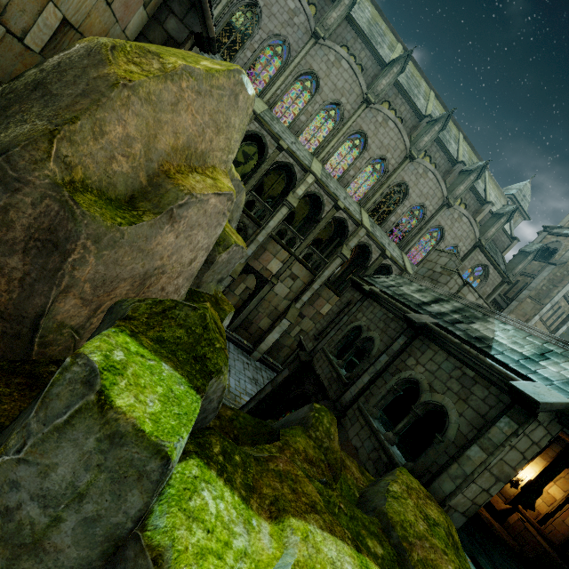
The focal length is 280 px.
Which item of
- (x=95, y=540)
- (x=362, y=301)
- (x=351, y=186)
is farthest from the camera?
(x=351, y=186)

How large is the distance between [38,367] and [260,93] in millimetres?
24687

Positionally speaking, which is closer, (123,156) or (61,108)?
(61,108)

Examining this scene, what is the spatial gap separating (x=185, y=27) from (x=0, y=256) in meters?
5.62

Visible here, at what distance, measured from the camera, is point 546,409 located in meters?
5.50

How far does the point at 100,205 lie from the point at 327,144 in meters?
23.9

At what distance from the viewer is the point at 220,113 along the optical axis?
436 centimetres

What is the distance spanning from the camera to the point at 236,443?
5469 mm

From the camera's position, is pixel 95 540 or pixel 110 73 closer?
pixel 95 540

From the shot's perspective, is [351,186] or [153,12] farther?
[351,186]

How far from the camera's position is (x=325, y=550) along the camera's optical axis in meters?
2.34

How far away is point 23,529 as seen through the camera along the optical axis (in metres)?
1.50

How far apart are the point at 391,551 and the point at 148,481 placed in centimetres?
405

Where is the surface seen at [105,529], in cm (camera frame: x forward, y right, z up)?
(161, -102, -139)

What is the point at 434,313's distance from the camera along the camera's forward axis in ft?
32.8

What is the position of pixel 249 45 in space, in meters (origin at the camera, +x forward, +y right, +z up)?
(20.92, -2.58, 17.55)

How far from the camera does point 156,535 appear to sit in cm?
165

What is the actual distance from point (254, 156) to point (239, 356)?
25.6 metres

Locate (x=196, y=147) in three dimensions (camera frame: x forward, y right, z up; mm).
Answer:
(4137, -1273, 1997)

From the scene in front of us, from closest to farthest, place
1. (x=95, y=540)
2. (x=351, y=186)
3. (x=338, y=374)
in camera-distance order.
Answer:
(x=95, y=540) < (x=338, y=374) < (x=351, y=186)

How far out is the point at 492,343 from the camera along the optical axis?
790 cm

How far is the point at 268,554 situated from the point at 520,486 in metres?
18.4

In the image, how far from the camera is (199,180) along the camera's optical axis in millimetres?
4105
